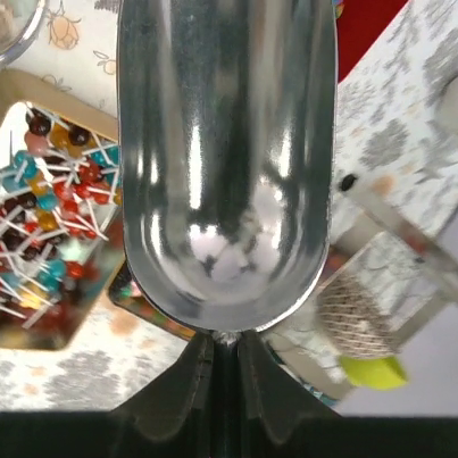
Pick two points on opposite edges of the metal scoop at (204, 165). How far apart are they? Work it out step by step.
Physical size ≈ 5.6 cm
Edge pixels: (122, 165), (331, 165)
Size in pixels = 331 − 122 = 209 px
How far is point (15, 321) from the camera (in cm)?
37.4
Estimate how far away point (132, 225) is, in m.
0.120
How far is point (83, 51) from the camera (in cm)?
28.5
